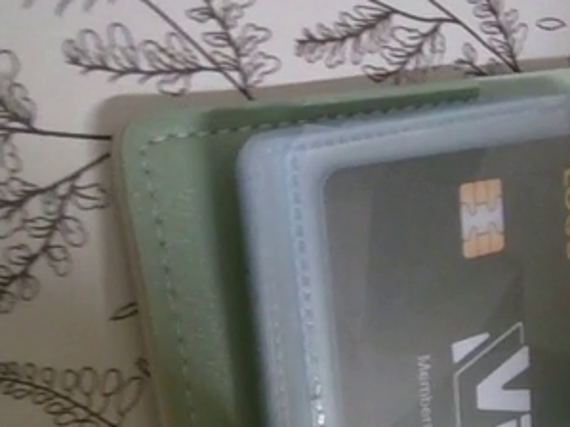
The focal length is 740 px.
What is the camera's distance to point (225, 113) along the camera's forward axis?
97mm

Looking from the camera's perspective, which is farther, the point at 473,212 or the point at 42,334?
the point at 473,212

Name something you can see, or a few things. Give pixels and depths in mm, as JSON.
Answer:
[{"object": "dark grey credit card", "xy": [456, 332], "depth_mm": 109}]

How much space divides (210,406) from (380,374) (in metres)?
0.024

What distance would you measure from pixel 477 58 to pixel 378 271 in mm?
41

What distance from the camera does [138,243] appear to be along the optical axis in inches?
3.60

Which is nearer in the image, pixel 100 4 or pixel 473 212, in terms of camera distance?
pixel 100 4

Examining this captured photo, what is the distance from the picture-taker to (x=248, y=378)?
0.097 m

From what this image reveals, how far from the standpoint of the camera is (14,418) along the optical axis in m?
0.086

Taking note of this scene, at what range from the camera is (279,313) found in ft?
0.313

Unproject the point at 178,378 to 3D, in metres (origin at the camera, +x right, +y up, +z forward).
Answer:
(-0.014, -0.021, 0.094)

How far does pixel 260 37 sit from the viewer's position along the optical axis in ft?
0.328

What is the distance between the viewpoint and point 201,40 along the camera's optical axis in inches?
3.76

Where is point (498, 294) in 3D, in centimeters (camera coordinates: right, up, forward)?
(3.3, -1.3, 11.4)

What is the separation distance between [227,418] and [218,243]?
0.023 meters

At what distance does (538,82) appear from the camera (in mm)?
125
